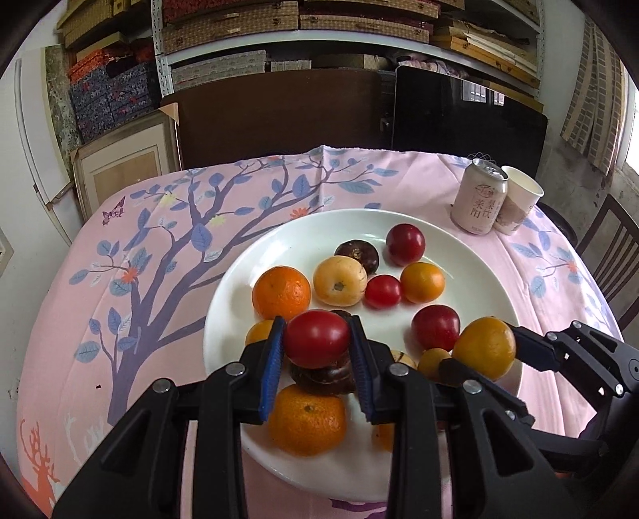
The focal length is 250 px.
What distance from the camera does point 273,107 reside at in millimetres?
792

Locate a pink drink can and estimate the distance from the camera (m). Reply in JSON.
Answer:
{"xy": [479, 196], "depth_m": 0.242}

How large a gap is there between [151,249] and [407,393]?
0.31 meters

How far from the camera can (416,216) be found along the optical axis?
0.983ft

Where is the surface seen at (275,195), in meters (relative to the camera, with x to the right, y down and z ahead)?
(-0.055, -0.094, 0.328)

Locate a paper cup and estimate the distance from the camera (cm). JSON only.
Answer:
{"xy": [519, 203], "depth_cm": 23.6}

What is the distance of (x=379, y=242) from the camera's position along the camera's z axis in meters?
0.25

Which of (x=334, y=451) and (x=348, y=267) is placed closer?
(x=334, y=451)

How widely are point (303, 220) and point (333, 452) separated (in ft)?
0.67

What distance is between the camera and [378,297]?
0.627ft

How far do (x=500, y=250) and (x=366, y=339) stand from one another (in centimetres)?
27.7

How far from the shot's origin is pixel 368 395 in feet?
0.23

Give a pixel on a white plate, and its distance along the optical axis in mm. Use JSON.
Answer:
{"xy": [279, 248], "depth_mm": 226}

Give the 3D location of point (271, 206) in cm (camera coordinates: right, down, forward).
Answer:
(-5.8, -7.4, 31.5)

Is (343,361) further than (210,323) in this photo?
No

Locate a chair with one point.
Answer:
[615, 248]

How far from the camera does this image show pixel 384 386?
0.07 meters

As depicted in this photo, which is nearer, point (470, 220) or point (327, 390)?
point (327, 390)

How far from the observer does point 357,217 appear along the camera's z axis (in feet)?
0.82

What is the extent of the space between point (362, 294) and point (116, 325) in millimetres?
249

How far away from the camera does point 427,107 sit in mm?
740

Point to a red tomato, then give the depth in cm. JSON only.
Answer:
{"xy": [317, 344], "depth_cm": 10.2}
